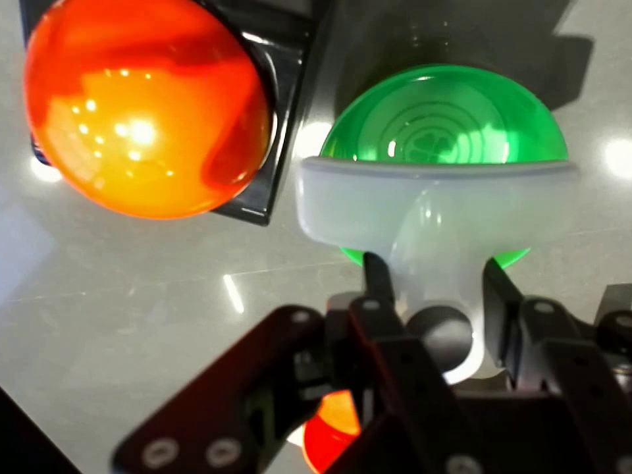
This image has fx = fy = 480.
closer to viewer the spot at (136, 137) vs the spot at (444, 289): The spot at (444, 289)
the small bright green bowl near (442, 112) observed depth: 24.6 cm
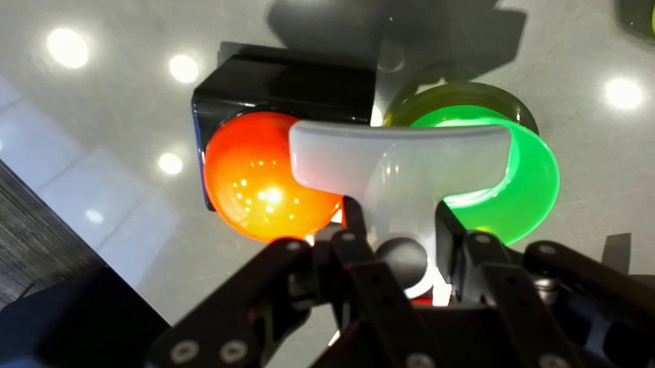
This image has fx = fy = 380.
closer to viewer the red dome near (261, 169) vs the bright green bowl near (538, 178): The red dome
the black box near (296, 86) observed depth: 23.7 cm
